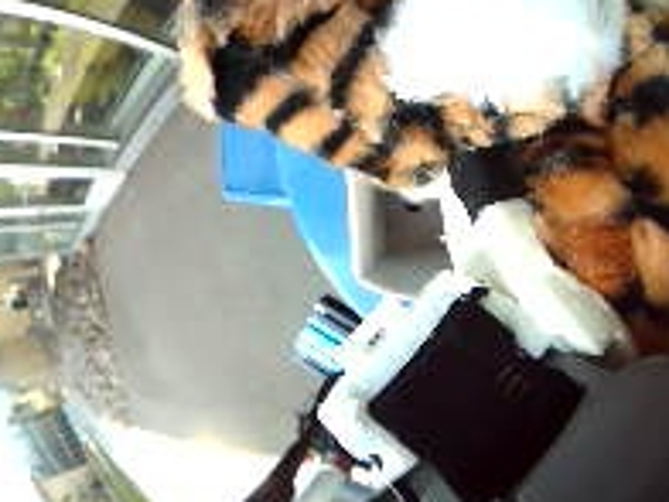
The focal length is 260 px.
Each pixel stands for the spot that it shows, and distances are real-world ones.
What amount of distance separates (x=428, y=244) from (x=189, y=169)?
1.82 meters

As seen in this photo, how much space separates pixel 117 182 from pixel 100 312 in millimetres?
2317

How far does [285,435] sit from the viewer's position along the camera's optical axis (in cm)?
180.7

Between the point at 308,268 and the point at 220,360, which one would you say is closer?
the point at 308,268

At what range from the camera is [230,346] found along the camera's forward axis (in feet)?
5.96

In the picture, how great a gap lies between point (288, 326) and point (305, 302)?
220 millimetres

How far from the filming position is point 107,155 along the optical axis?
1806mm

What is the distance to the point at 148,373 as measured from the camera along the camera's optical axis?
104.88 inches

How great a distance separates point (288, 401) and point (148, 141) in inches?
94.63

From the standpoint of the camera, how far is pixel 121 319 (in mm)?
2720

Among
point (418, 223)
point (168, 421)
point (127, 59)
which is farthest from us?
point (168, 421)

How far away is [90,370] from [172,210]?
474.7cm

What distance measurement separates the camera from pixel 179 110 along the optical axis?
158.9 centimetres

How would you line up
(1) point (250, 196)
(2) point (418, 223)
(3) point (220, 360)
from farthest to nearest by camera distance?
(3) point (220, 360) > (1) point (250, 196) > (2) point (418, 223)

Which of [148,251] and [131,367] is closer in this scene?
[148,251]

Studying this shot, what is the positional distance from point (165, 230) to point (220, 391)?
146.3cm

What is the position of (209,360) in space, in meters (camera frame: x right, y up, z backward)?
(-1.006, -0.950, -1.970)

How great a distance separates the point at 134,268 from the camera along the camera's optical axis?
2.26 metres

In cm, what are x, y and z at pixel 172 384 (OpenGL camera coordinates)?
(-171.5, -155.0, -240.4)

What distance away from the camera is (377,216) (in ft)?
1.13

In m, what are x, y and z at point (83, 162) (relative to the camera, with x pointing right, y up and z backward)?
(-2.318, 0.728, -1.623)

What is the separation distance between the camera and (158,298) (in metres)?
2.14

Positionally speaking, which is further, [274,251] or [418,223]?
[274,251]
